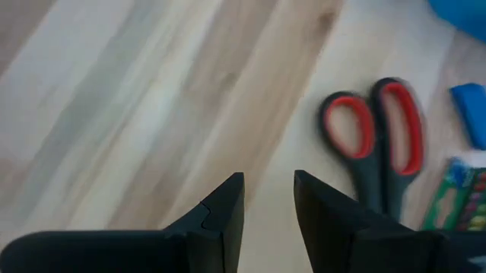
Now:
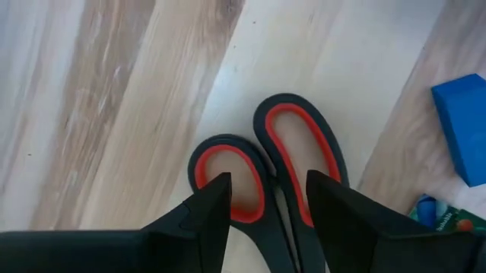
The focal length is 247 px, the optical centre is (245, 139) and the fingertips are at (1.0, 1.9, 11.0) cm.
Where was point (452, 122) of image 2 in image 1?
[467, 108]
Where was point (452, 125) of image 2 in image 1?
[468, 110]
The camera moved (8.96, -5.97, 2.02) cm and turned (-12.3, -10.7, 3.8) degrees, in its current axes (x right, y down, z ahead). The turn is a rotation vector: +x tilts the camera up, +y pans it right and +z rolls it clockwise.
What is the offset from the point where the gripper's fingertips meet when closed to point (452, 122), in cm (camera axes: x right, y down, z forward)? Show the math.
In image 1: (467, 108)
Lens distortion: small
With the camera's turn undone = (467, 108) rotated by (12.3, 10.7, -3.8) degrees = (584, 16)
Parallax in x = 584 - 452 = 132 px
Pixels from centre = 584 - 245 = 339 px
Depth = (focal length * move right - pixels from centre * move ahead) / parallax = (247 * 8.96 - 339 * 2.02) / 132 = (2213.12 - 684.78) / 132 = 1528.34 / 132 = 11.6 cm
Right of the camera = (x - centre x) * depth / focal length = (452 - 245) * 11.6 / 247 = 9.7 cm
Down from the camera = (y - centre y) * depth / focal length = (122 - 139) * 11.6 / 247 = -0.8 cm
From the fingertips = (right, down, depth) - fingertips = (9.7, -0.8, 11.6) - (1.0, 1.9, 11.0) = (8.7, -2.7, 0.6) cm
Between the fingers? no
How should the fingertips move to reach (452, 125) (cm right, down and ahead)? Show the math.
In image 1: (468, 110)
Lens distortion: small
With the camera's turn undone = (468, 110) rotated by (12.3, 10.7, -3.8) degrees = (586, 18)
Parallax in x = 586 - 452 = 134 px
Pixels from centre = 586 - 245 = 341 px
Depth = (focal length * move right - pixels from centre * move ahead) / parallax = (247 * 8.96 - 341 * 2.02) / 134 = (2213.12 - 688.82) / 134 = 1524.3 / 134 = 11.4 cm
Right of the camera = (x - centre x) * depth / focal length = (452 - 245) * 11.4 / 247 = 9.6 cm
Down from the camera = (y - centre y) * depth / focal length = (125 - 139) * 11.4 / 247 = -0.6 cm
From the fingertips = (right, down, depth) - fingertips = (9.6, -0.6, 11.4) - (1.0, 1.9, 11.0) = (8.6, -2.5, 0.4) cm
Between the fingers? no
